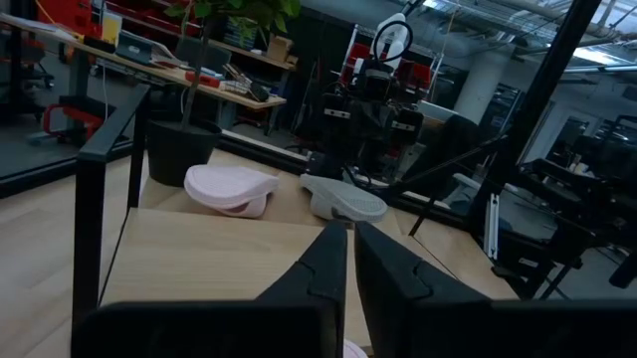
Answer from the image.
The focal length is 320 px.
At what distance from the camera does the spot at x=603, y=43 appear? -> roughly 4.26 metres
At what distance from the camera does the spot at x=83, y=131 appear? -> roughly 2.65 metres
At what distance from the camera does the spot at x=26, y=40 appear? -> roughly 2.61 metres
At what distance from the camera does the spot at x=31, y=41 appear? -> roughly 2.66 metres
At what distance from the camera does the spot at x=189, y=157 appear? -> roughly 0.52 metres
